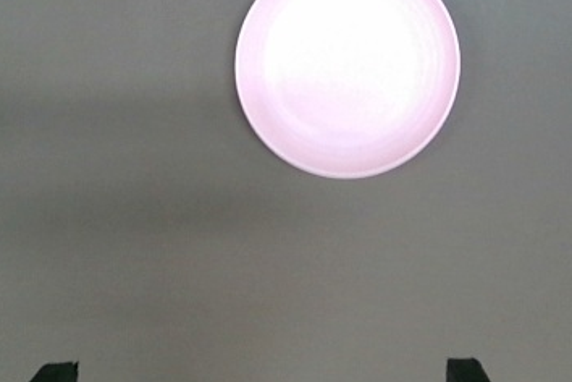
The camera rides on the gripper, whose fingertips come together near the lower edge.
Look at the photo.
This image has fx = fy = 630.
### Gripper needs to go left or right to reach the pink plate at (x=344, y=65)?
The answer is right.

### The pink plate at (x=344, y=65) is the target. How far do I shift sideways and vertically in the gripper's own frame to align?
Move the gripper 5 cm to the right and 8 cm up.

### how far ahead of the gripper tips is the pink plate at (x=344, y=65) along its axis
Something like 41 cm.

